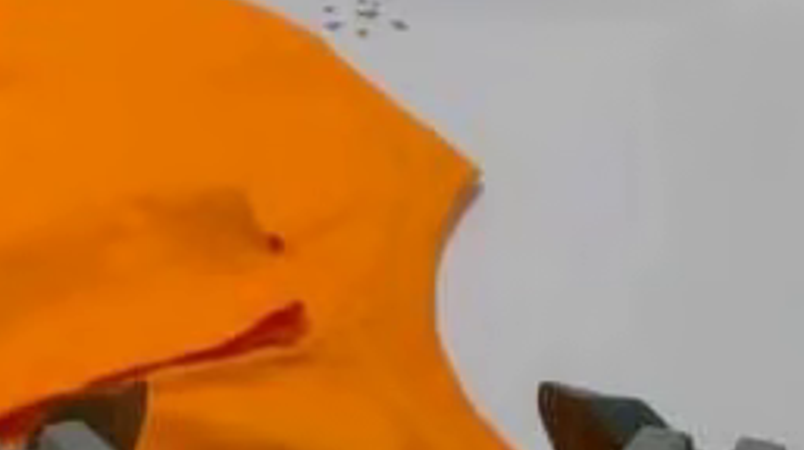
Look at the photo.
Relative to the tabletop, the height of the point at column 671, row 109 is zero centimetres.
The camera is nineteen centimetres above the tabletop.
